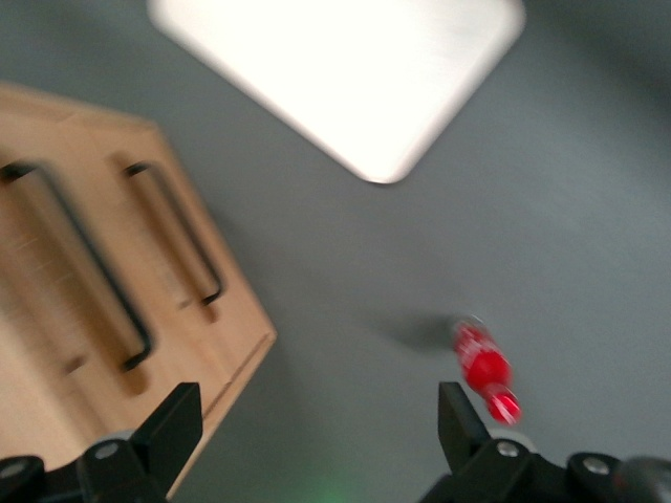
Input: Where along the depth axis is the spot at <159, 109>, counting from the camera?
Output: roughly 543mm
Input: Is the spot at <21, 65> less than 300mm away from where the picture was taken? (yes/no)
Output: no
Input: How far apart are the spot at <21, 65> and the spot at <236, 436> in real space, point to point?
Output: roughly 617mm
Input: How far is the spot at <28, 88> from where the picture was taken?
Output: roughly 554mm
Input: Depth reading at the spot at <236, 436>?
Output: roughly 633mm
Input: Along the viewing direction, how far away is the spot at <289, 204>?
Output: roughly 551mm
